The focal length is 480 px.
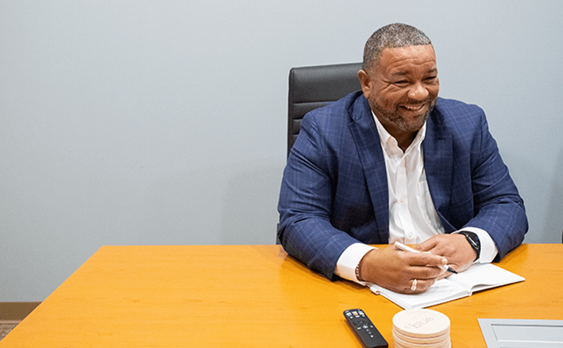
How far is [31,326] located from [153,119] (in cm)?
148

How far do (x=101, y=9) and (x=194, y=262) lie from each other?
4.99 feet

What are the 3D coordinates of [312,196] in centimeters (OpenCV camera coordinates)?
(9, 7, 139)

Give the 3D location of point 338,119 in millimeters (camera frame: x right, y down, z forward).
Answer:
(177, -172, 1505)

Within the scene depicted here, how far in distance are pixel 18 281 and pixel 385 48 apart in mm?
2243

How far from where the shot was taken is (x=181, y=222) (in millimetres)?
2438

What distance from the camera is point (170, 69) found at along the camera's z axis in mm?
2273

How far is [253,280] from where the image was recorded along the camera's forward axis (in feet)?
3.76

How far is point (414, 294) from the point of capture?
1.04 m

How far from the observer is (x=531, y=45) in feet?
7.10

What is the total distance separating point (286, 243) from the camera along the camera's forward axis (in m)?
1.29

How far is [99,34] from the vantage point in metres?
2.26

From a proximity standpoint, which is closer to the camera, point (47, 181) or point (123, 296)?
point (123, 296)

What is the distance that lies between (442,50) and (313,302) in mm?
1584

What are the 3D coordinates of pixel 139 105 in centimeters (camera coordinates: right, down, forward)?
(-68, -33, 231)

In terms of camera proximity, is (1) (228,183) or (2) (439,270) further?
(1) (228,183)

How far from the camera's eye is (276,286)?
3.63 feet

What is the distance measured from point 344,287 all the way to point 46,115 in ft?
6.15

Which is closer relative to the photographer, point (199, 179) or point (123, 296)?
point (123, 296)

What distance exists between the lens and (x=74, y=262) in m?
2.51

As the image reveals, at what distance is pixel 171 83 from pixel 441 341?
5.98ft
